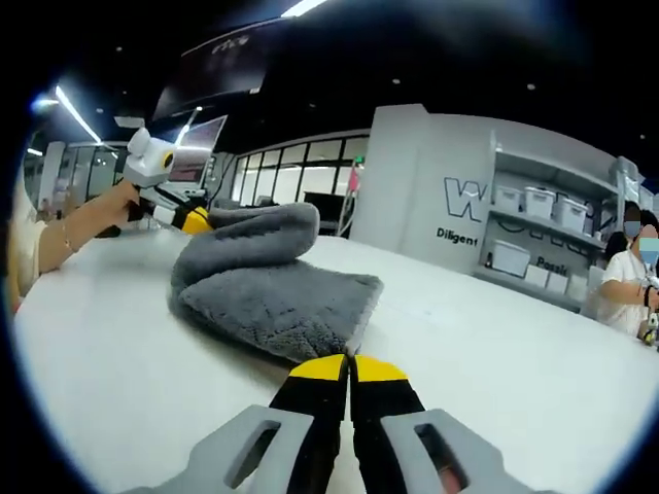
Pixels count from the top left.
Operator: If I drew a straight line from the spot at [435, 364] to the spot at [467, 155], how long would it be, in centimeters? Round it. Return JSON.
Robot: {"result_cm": 275}
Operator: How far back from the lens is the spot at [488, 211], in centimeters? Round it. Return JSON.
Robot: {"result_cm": 152}
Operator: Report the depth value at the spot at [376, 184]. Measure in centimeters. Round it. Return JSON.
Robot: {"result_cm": 271}
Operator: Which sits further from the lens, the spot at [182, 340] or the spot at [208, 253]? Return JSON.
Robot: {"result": "spot at [208, 253]"}
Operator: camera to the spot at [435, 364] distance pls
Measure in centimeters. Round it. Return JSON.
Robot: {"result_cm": 19}
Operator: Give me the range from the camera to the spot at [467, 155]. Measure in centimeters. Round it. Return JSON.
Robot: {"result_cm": 211}
